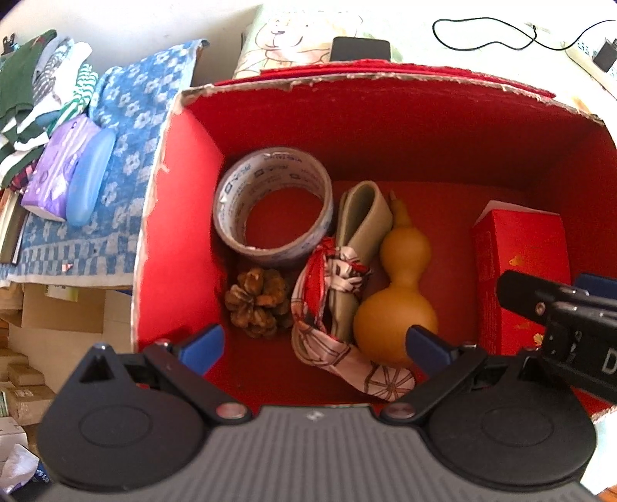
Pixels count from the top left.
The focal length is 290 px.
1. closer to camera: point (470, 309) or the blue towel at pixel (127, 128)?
point (470, 309)
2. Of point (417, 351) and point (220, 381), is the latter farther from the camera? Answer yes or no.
Yes
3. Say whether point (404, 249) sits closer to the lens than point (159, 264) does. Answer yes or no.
No
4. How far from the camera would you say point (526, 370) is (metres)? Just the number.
0.073
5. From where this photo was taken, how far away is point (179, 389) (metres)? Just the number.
0.066
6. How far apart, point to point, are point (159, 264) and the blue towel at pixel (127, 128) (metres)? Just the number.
0.321
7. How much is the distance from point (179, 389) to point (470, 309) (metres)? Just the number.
0.214
